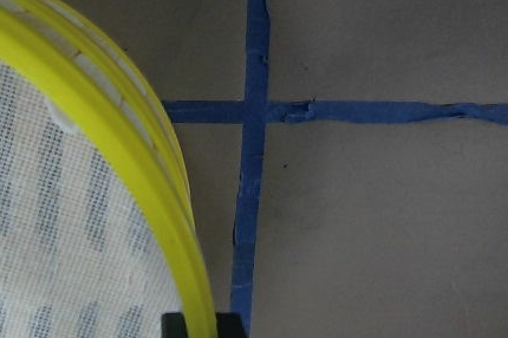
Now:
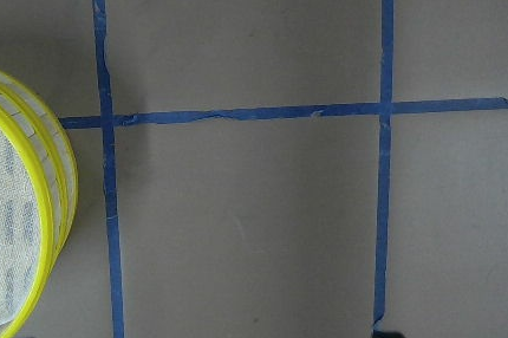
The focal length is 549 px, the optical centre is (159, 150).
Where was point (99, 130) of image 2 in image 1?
[238, 129]
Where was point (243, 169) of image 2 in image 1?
[492, 214]
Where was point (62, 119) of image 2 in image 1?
[167, 104]
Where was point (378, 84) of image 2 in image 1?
out of view
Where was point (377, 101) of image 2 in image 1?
out of view
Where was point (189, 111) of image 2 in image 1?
[413, 102]
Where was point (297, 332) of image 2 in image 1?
out of view
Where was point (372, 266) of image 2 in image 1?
out of view
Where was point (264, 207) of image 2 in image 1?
out of view
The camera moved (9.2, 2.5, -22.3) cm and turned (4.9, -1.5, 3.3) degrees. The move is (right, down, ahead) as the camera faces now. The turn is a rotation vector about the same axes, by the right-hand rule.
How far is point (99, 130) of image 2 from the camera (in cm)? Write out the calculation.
Match in image 1: (238, 129)
Lens distortion: small
With the camera's turn undone = (238, 129) rotated by (-4.9, 1.5, -3.3) degrees = (253, 171)
Disparity in x = 253 - 99 = 154 px
Pixels from centre = 253 - 159 = 94 px
Depth = (focal length · move right - pixels from centre · move ahead) / disparity = (549 · 9.2 - 94 · (-22.3)) / 154 = (5050.8 - (-2096.2)) / 154 = 7147 / 154 = 46.4 cm
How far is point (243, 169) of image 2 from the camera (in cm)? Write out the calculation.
Match in image 1: (492, 214)
Lens distortion: small
With the camera's turn undone = (492, 214) rotated by (-4.9, 1.5, -3.3) degrees = (521, 243)
Disparity in x = 521 - 243 = 278 px
Pixels from centre = 521 - 159 = 362 px
Depth = (focal length · move right - pixels from centre · move ahead) / disparity = (549 · 9.2 - 362 · (-22.3)) / 278 = (5050.8 - (-8072.6)) / 278 = 13123.4 / 278 = 47.2 cm
